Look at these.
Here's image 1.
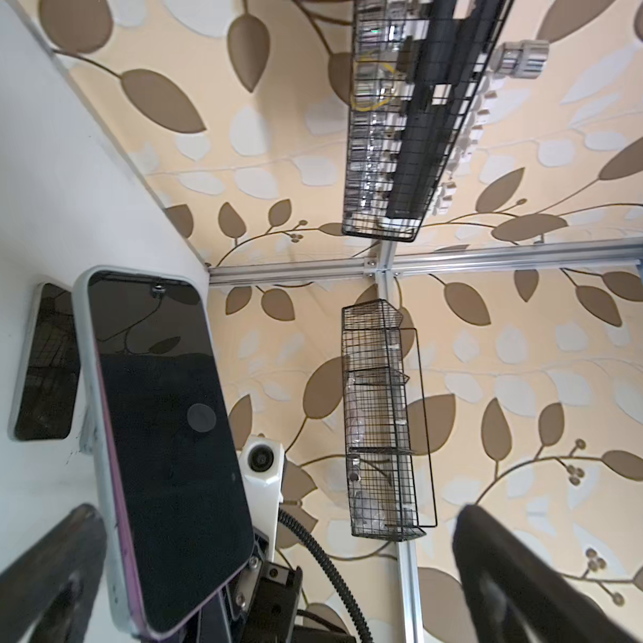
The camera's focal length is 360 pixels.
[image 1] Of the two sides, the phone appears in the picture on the left.
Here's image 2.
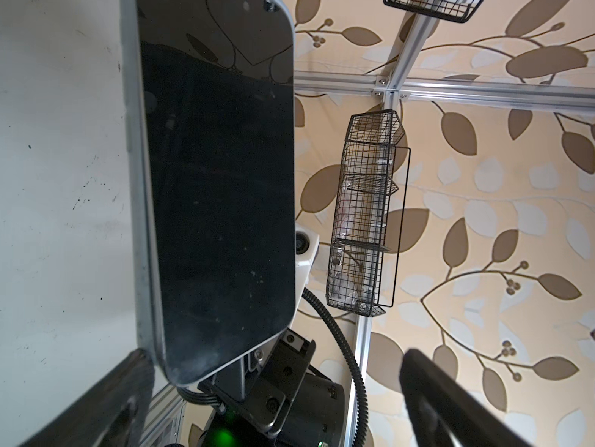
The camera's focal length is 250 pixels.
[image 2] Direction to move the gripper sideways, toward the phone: left.
